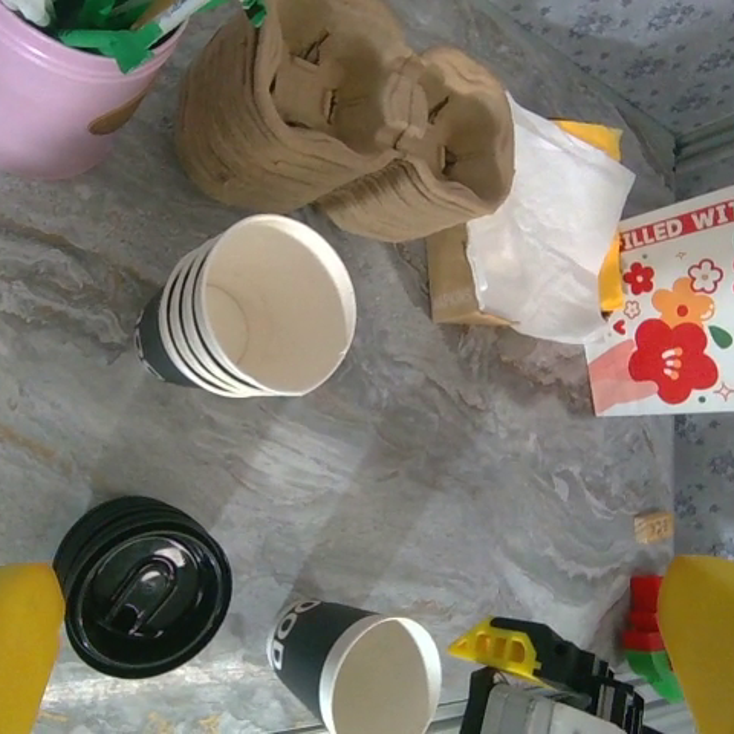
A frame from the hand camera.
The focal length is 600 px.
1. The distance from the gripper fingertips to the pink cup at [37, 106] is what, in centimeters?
Looks like 30.7 cm.
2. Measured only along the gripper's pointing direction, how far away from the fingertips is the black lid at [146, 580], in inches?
7.3 in ahead.
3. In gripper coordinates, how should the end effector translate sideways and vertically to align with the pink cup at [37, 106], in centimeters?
The sideways and vertical offset from the gripper's axis to the pink cup at [37, 106] is 16.0 cm to the left and 6.2 cm up.
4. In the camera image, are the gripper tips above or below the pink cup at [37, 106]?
The gripper tips appear below the pink cup at [37, 106] in the camera image.
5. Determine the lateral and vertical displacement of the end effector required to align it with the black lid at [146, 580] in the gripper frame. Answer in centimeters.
The sideways and vertical offset from the gripper's axis to the black lid at [146, 580] is 12.0 cm to the left and 18.6 cm down.
